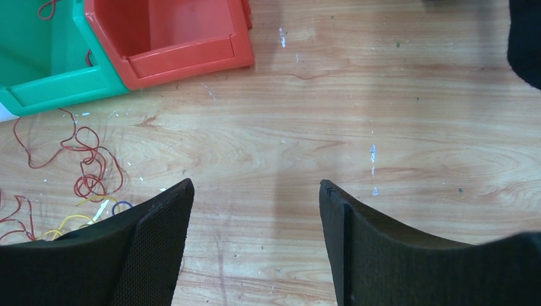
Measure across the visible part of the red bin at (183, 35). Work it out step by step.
Physical size ≈ 12.2 cm
Edges: (101, 44), (250, 44)
Apparent size = 250 − 101 = 149 px
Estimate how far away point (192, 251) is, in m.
0.24
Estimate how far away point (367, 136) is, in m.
0.23
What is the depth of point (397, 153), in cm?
22.9
